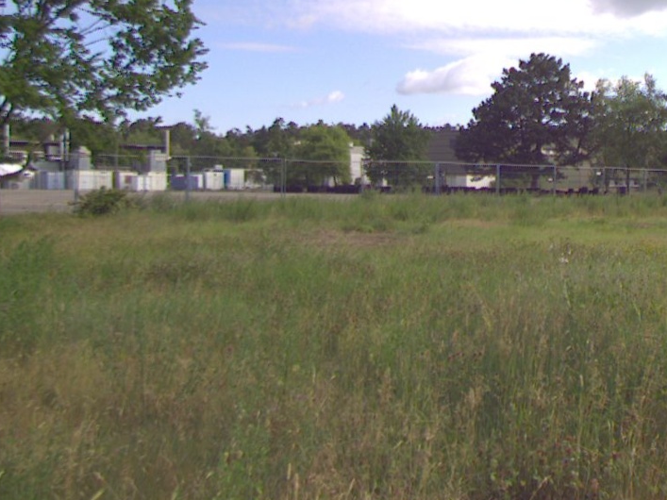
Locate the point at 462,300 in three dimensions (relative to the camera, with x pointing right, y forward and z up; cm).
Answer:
(108, 765, -40)

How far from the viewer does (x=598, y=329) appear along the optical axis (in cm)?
640

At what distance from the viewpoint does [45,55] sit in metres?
22.9

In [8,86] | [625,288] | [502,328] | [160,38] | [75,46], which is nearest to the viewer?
[502,328]

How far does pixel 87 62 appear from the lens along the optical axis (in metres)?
22.4

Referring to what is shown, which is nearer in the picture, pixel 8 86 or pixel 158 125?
pixel 8 86

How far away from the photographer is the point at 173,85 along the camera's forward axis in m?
25.7

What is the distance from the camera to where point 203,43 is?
26.8m

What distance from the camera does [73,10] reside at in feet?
90.5

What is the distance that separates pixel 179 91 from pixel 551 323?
20441mm

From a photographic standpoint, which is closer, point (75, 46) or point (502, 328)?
point (502, 328)

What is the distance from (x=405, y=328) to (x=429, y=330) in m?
0.20

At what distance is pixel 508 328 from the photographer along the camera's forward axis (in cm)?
650

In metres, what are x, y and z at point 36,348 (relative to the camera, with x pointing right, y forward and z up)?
(-1.94, 6.64, -0.62)

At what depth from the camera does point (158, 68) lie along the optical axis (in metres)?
25.9

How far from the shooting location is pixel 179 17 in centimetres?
2568

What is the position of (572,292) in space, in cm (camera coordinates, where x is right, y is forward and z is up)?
(195, 747, -34)

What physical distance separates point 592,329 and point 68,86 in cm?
2174

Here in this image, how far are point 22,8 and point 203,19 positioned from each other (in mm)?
4723

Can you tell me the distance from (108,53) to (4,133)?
4.74 metres

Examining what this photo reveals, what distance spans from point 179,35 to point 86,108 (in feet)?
12.0

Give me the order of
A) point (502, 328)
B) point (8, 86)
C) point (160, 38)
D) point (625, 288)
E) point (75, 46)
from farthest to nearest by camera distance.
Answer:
1. point (160, 38)
2. point (75, 46)
3. point (8, 86)
4. point (625, 288)
5. point (502, 328)
